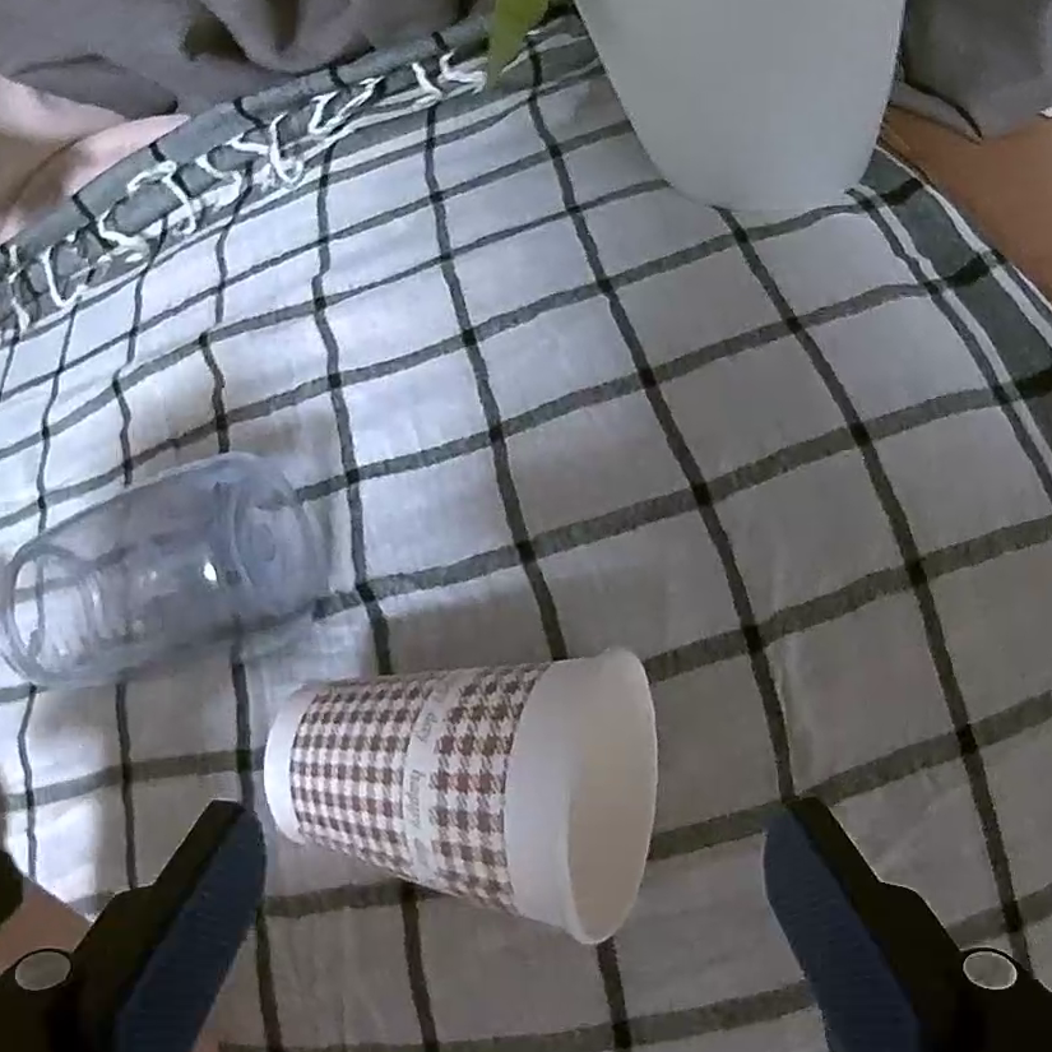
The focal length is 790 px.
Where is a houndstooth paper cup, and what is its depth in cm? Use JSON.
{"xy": [464, 775], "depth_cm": 16.9}
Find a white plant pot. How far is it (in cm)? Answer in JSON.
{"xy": [740, 29], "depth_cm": 20.3}
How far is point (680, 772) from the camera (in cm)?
21.7
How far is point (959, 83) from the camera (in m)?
0.268
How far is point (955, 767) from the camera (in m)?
0.193
